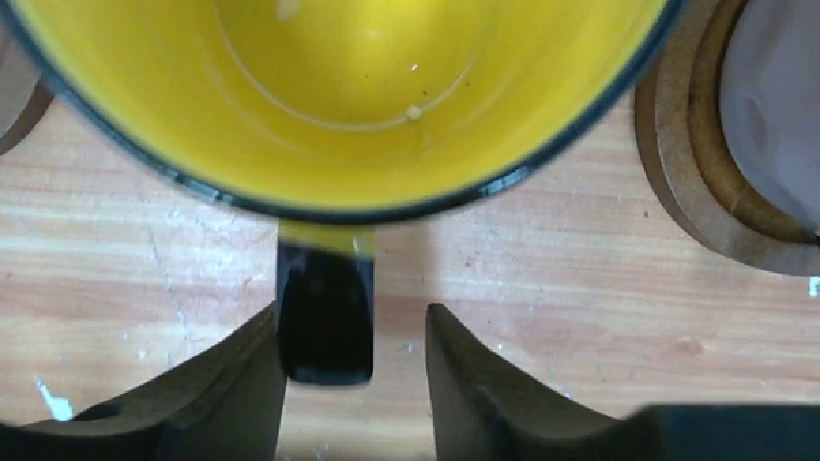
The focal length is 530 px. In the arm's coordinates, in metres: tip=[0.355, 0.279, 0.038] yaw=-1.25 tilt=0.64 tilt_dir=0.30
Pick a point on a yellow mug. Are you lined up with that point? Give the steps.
Yellow mug: pixel (334, 81)
Where the gripper would land, going straight down: (359, 297)
Offset right in the picture ≈ -0.005 m
Offset up in the picture ≈ 0.064 m
Picture right, in the arm's axes = (cos(yaw), sin(yaw)) = (cos(-1.25), sin(-1.25)) = (0.315, -0.949)
Picture up, in the arm's axes = (-sin(yaw), cos(yaw)) = (0.949, 0.315)
Move = offset right × picture right + offset up × picture up = -0.005 × (0.315, -0.949) + 0.064 × (0.949, 0.315) = (0.059, 0.025) m
New position = tip + move = (0.355, 0.279) + (0.059, 0.025) = (0.414, 0.304) m
Distance to move = √(0.059² + 0.025²) = 0.064 m
Lined up (within 0.02 m)? 0.064 ≥ 0.02, so no
